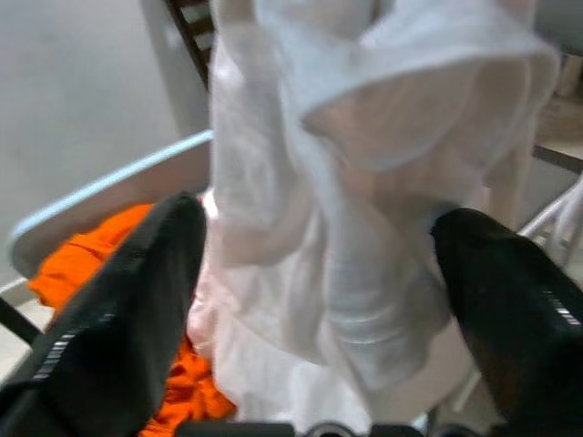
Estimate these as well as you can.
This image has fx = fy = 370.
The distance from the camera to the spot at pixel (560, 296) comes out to 6.2 centimeters.
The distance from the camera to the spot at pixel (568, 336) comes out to 5.7 centimeters.
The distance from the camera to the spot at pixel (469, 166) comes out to 8.3 centimeters.
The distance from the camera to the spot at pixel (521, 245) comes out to 7.4 centimeters.
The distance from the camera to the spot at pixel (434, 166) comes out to 8.1 centimeters.
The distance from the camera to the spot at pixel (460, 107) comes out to 7.1 centimeters.
